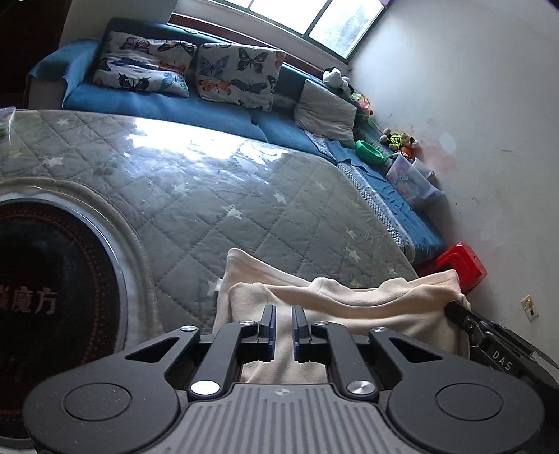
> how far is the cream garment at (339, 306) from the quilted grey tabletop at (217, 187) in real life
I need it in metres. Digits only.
0.23
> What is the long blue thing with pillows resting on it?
It looks like a blue sofa.
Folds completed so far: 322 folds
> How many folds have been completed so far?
So far, 322 folds have been completed.
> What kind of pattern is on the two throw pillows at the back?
They have a dark and rust-coloured printed pattern on a pale background.
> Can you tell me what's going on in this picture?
A black gripper is at a piece of cream fabric on a grey surface, with a blue sofa and patterned pillows in the background.
